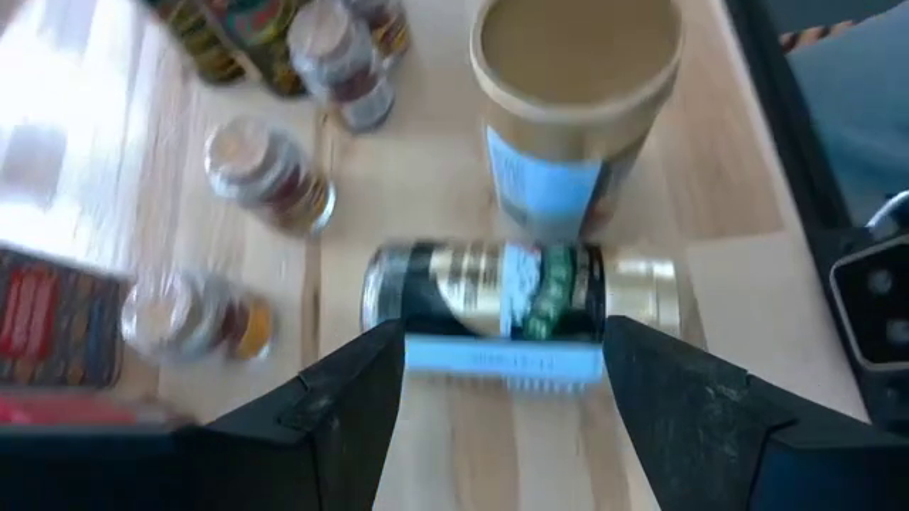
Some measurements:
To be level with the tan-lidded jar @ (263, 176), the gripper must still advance 10 cm.
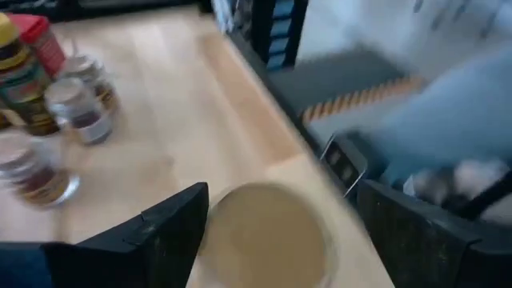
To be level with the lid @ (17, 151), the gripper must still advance 8 cm.
